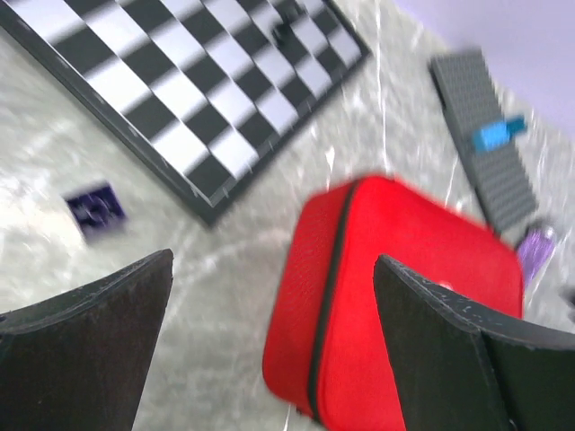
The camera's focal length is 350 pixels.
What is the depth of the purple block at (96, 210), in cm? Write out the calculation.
True size ≈ 3.1 cm
Opposite edges: (87, 191), (106, 230)
Apparent size = √((106 - 87)² + (230 - 191)²) = 43 px
Depth = focal length × true size / apparent size = 350 × 3.1 / 43 = 25.2 cm
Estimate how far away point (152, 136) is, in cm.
30.1
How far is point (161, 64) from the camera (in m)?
0.315
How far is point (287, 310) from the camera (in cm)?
32.4
